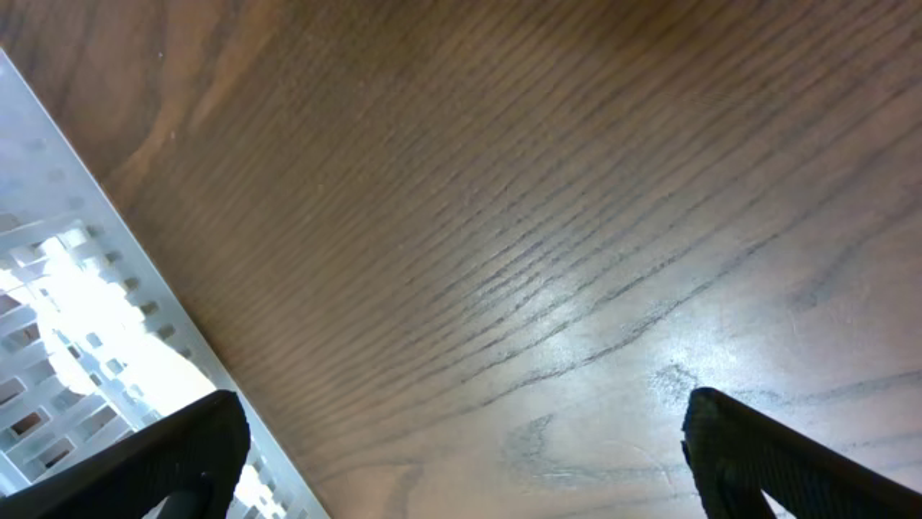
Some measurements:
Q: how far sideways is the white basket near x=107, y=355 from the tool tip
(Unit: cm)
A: 14.9 cm left or so.
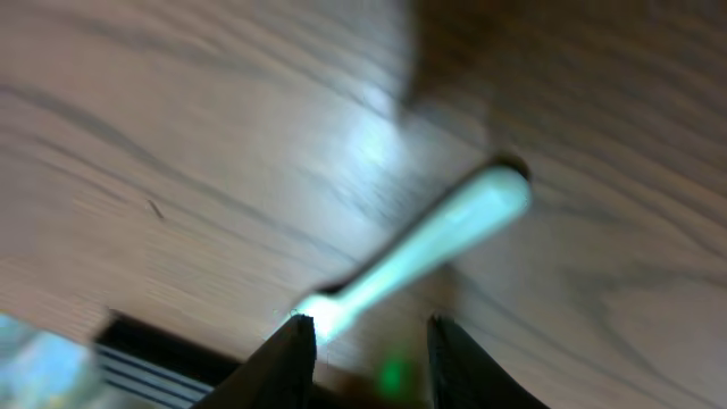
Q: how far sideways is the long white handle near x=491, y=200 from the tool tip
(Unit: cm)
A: 5.0 cm right or so.
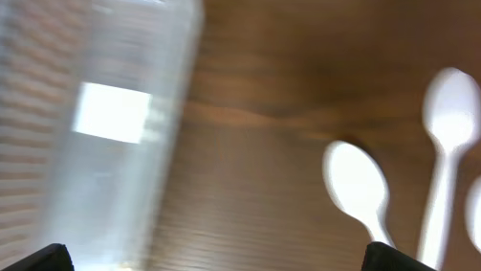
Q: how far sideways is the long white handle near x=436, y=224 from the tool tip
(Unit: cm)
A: 17.1 cm right or so.
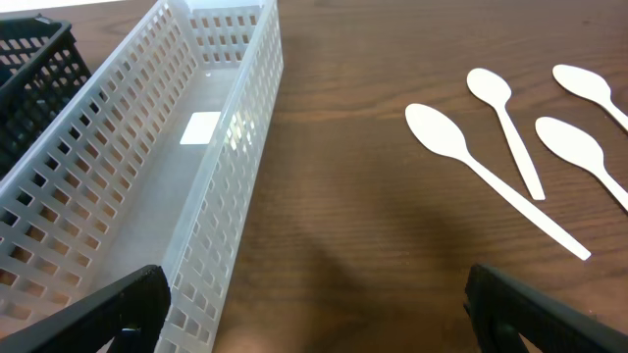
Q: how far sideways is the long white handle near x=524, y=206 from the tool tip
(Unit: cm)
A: 15.7 cm right or so.
